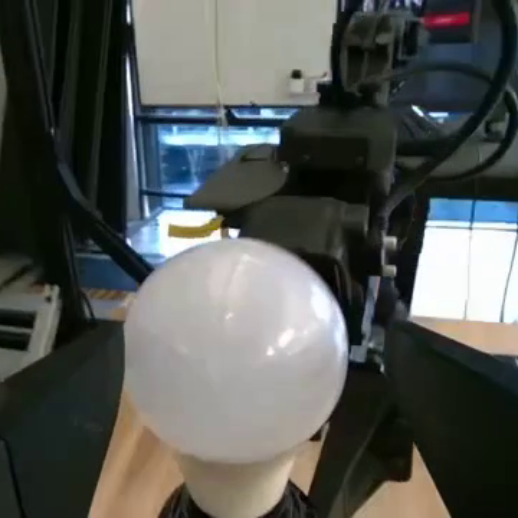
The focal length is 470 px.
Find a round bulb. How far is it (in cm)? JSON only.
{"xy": [236, 325], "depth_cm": 10.9}
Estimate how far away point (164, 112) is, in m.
2.874
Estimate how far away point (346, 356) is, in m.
0.119
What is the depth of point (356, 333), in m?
0.211
